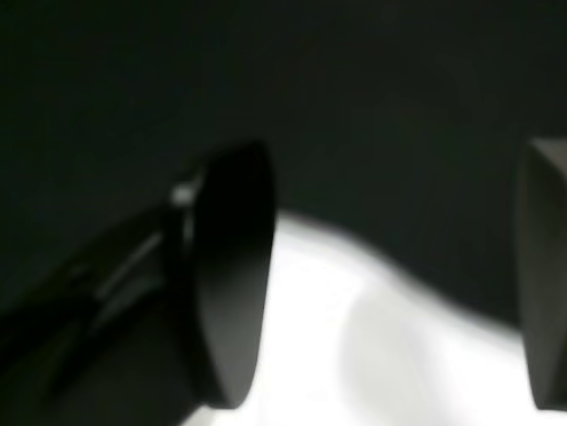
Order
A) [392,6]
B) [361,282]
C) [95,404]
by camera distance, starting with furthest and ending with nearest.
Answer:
1. [392,6]
2. [361,282]
3. [95,404]

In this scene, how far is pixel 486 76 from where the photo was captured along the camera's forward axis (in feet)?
0.972

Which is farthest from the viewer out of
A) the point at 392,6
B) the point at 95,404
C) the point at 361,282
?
the point at 392,6

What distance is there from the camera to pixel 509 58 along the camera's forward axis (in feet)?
0.990

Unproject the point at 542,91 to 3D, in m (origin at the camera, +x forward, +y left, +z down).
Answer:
(0.289, -0.126, -0.060)

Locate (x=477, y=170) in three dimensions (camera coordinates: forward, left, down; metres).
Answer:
(0.263, -0.085, -0.019)

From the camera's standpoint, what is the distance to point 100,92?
30.7cm

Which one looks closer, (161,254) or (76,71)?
(161,254)

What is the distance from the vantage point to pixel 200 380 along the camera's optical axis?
0.092m

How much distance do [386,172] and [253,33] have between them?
0.107m

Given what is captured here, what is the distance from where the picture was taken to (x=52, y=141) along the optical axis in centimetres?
29.2

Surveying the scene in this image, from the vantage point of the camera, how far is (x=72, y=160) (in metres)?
0.286

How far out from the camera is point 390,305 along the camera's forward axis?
0.229 meters

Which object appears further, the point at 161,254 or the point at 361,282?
the point at 361,282

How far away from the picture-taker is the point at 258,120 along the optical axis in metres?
0.289

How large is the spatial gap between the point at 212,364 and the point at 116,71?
24.8 cm

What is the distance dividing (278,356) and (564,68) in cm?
20.4

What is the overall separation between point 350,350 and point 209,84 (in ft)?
0.487

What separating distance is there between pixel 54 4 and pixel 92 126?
0.283 feet

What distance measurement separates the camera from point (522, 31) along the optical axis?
0.313 metres

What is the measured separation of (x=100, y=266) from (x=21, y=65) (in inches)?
10.51

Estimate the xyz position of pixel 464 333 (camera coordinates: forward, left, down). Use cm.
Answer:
(22.0, -6.7, 4.5)

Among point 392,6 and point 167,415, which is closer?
point 167,415
